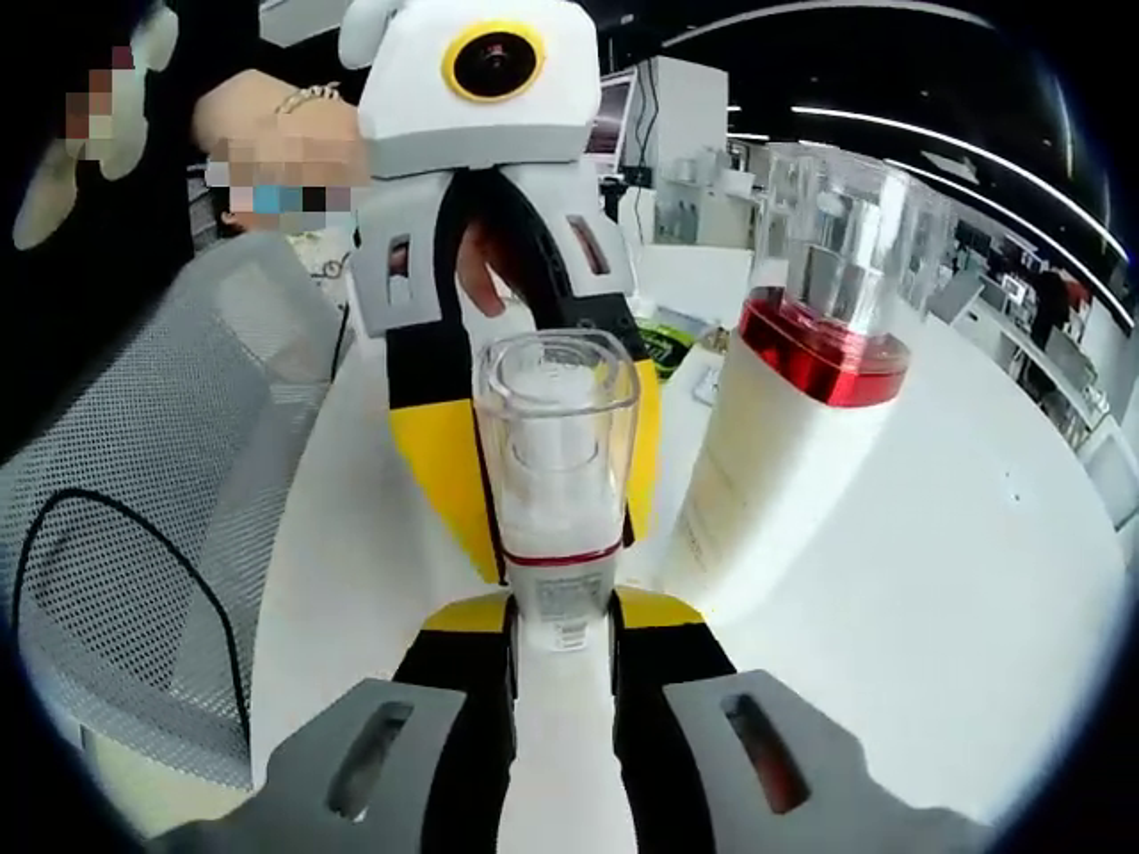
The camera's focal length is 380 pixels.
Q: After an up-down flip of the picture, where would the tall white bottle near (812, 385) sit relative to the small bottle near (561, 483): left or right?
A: right
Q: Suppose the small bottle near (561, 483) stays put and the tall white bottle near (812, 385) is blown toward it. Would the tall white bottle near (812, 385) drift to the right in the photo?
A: no
